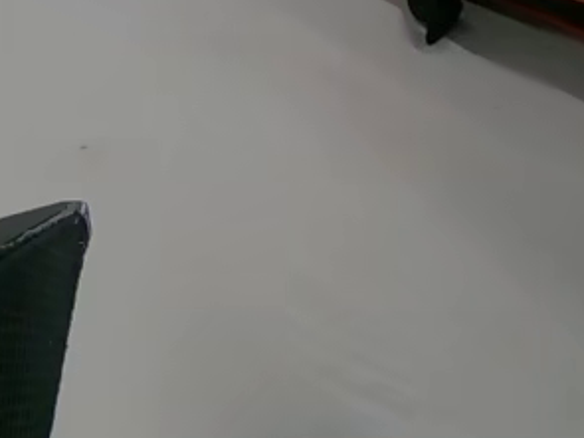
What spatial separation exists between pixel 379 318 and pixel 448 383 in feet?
0.07

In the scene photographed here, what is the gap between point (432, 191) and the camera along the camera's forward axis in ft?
0.72

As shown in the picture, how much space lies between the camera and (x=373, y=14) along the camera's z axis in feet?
0.93

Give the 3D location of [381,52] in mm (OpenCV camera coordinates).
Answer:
(31, -57, 267)

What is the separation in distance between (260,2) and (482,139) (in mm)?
101

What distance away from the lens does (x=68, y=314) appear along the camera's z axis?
0.10 meters

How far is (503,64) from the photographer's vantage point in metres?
0.26

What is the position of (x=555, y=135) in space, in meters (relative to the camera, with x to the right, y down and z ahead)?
(0.080, -0.026, 0.239)

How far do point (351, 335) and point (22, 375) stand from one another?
0.378 feet

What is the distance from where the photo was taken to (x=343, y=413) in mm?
172

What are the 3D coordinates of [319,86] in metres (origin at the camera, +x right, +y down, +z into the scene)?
(0.009, -0.043, 0.251)

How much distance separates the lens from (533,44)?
0.27m

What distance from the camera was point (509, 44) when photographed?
272mm

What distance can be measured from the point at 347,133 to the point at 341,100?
0.02 metres

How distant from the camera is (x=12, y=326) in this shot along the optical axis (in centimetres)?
7.6

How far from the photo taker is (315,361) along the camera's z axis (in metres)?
0.18
